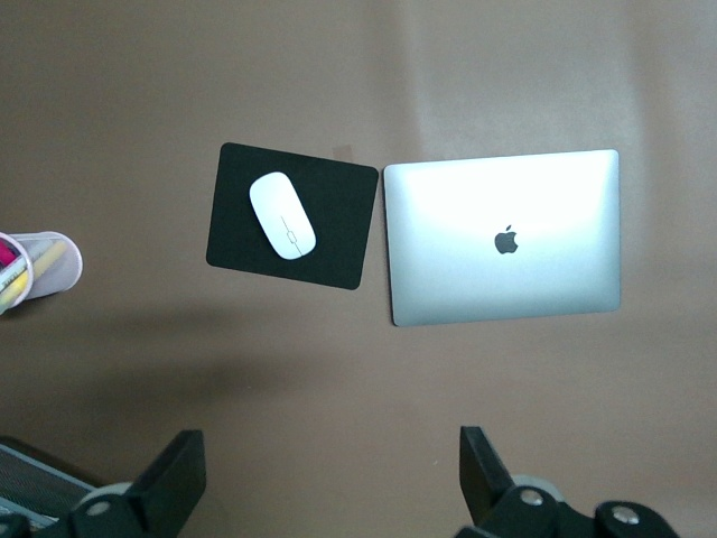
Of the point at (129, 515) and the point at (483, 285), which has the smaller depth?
The point at (129, 515)
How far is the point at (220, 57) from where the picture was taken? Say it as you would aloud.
Fifty-five centimetres
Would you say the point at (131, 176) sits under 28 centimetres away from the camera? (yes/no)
No
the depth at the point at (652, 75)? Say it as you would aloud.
Fifty-five centimetres
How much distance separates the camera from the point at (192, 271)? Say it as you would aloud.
Fifty-eight centimetres
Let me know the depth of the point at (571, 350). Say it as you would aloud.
Fifty-nine centimetres
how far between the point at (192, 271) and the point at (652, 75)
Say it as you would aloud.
Sixty-five centimetres
